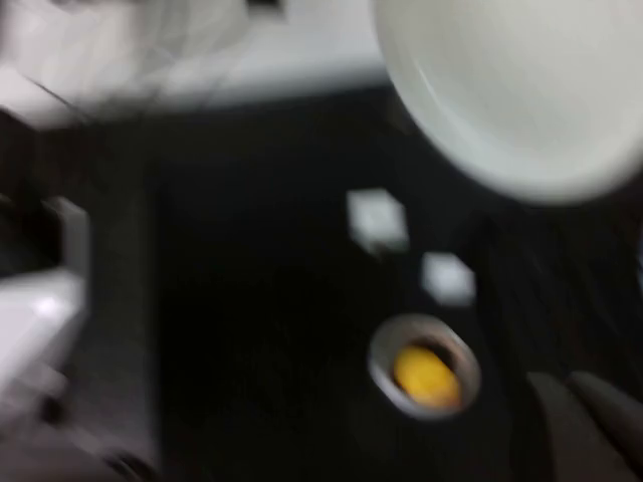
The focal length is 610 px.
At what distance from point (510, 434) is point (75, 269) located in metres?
0.462

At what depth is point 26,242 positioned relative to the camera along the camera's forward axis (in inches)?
21.90

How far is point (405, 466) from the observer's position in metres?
0.563

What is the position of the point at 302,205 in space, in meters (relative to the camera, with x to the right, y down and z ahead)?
(-0.020, -0.057, 0.704)

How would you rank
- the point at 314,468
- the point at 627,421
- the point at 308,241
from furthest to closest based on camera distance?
the point at 308,241
the point at 314,468
the point at 627,421

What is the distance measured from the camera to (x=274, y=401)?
589mm

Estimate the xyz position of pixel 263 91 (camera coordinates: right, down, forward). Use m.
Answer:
(-0.072, -0.208, 0.783)

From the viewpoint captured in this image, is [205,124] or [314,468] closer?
[314,468]

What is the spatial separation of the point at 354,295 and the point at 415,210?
5.31 inches

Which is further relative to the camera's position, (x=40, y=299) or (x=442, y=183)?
(x=442, y=183)

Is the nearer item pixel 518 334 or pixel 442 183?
pixel 518 334

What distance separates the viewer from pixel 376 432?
0.577m

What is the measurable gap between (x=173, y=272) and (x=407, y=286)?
25.3 cm

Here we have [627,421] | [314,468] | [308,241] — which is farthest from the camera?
[308,241]

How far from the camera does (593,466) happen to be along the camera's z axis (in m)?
0.084

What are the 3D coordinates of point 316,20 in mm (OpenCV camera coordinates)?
(-4, -318, 835)

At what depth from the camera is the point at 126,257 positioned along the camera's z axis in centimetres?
66.3

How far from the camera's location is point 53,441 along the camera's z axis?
0.566 meters

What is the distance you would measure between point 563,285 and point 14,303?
56.6cm

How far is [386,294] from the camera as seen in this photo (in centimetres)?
65.2

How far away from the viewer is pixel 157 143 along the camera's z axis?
29.19 inches

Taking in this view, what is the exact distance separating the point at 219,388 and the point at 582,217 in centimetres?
44.8

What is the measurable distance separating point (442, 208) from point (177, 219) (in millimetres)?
305
